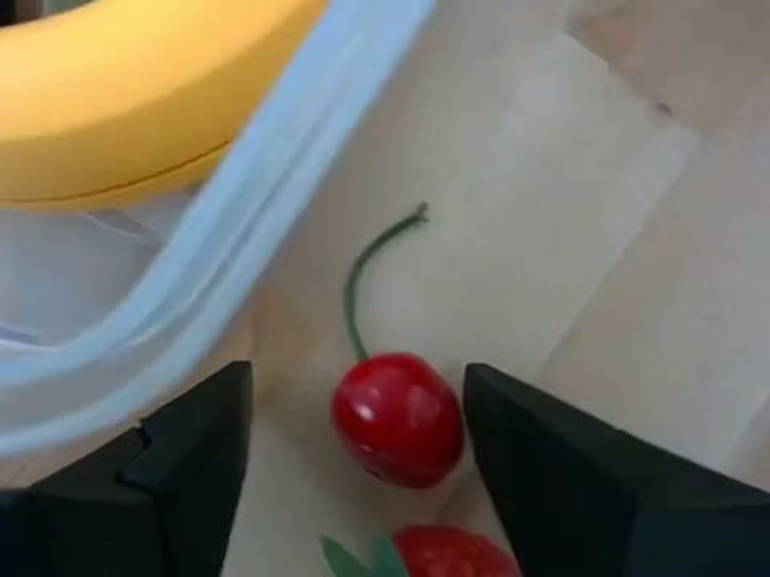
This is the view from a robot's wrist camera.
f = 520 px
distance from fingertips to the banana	76 mm
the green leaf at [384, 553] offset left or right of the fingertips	right 5 mm
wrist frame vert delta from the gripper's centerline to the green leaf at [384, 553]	down 33 mm
